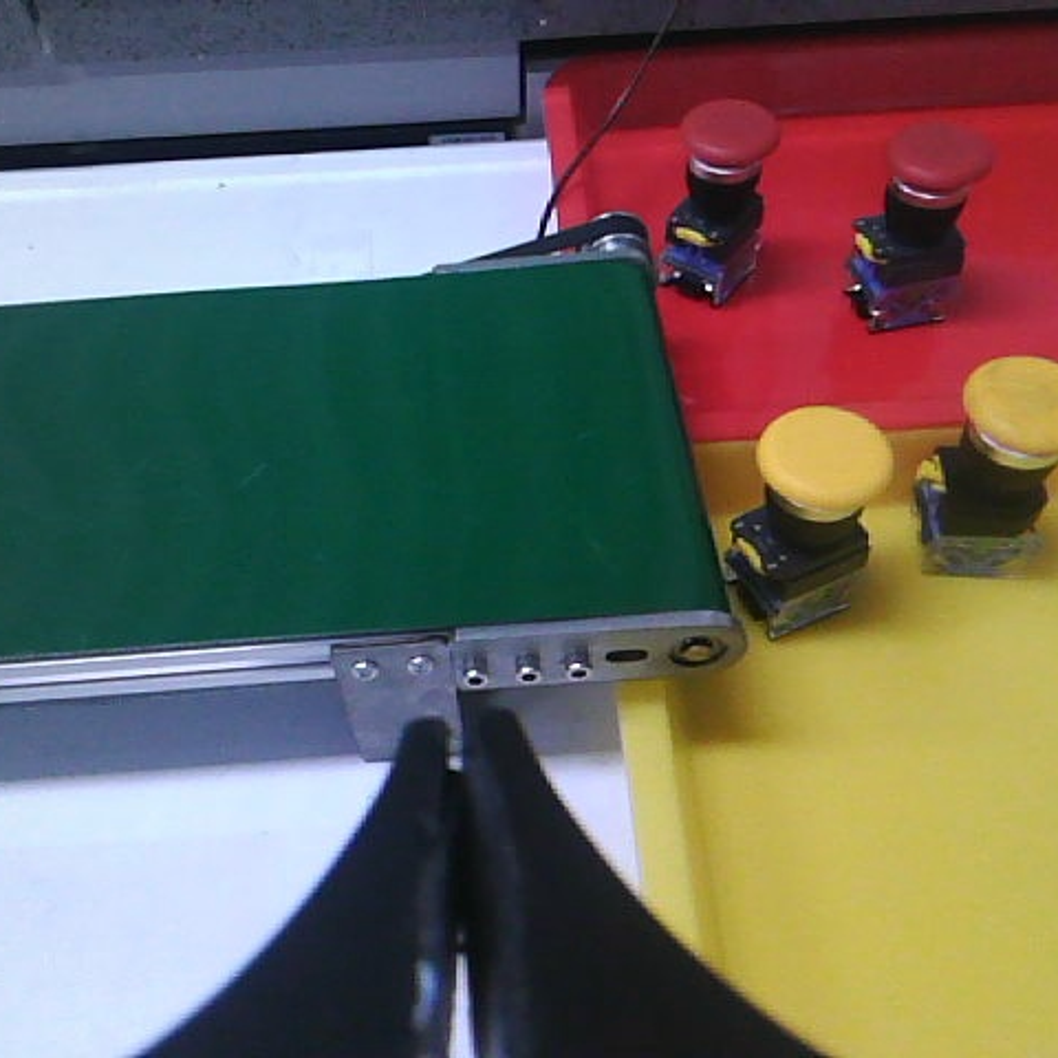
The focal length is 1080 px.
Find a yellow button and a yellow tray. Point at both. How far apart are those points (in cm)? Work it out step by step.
Yellow button: pixel (823, 457), depth ≈ 31.4 cm
Yellow tray: pixel (900, 816), depth ≈ 32.5 cm
Difference across the image ≈ 10.9 cm
Depth difference = 32.5 − 31.4 = 1.1 cm
Straight-line distance = √(difference across the image² + depth difference²) = √(10.9² + 1.1²) = 11.0 cm
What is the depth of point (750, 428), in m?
0.383
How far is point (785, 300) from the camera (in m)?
0.464
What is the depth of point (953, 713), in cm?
34.4
